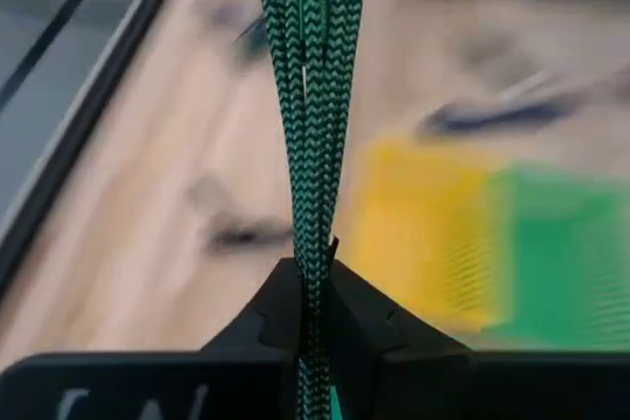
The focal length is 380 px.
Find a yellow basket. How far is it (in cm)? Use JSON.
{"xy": [421, 246], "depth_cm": 36.0}
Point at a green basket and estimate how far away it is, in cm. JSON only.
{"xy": [572, 226], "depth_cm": 36.5}
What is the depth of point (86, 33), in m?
1.73
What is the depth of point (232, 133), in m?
0.42
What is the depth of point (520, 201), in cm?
35.8
